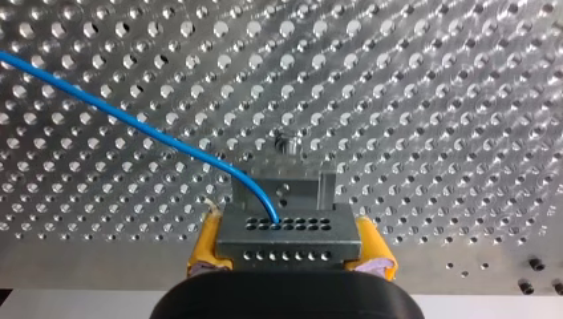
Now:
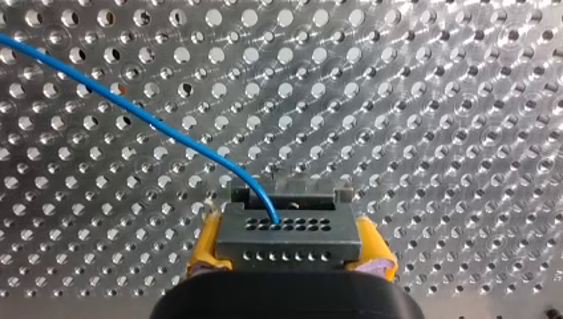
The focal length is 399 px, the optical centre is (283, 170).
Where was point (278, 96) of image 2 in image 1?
[280, 66]
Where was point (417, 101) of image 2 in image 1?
[414, 72]
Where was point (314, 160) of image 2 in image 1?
[314, 125]
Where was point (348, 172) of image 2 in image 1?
[347, 136]
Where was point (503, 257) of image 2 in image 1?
[492, 213]
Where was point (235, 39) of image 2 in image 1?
[238, 12]
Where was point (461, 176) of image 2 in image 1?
[454, 140]
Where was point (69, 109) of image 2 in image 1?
[88, 79]
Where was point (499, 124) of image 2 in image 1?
[494, 93]
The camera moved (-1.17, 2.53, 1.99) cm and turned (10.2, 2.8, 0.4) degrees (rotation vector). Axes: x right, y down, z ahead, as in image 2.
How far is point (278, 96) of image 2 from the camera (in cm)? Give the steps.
Match in image 1: (280, 66)
Lens distortion: small
Corrected for the turn = (280, 66) rotated by (-10.2, -2.8, -0.4) degrees = (260, 139)
Parallax in y = 139 - 96 = 43 px
Pixels from centre = 139 - 170 = -31 px
Depth = (focal length · move down - pixels from centre · move ahead) / parallax = (399 · 2.53 - (-31) · 1.99) / 43 = (1009.47 - (-61.69)) / 43 = 1071.16 / 43 = 24.9 cm
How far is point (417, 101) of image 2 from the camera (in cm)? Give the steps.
Match in image 1: (414, 72)
Lens distortion: small
Corrected for the turn = (414, 72) rotated by (-10.2, -2.8, -0.4) degrees = (389, 145)
Parallax in y = 145 - 101 = 44 px
Pixels from centre = 145 - 170 = -25 px
Depth = (focal length · move down - pixels from centre · move ahead) / parallax = (399 · 2.53 - (-25) · 1.99) / 44 = (1009.47 - (-49.75)) / 44 = 1059.22 / 44 = 24.1 cm
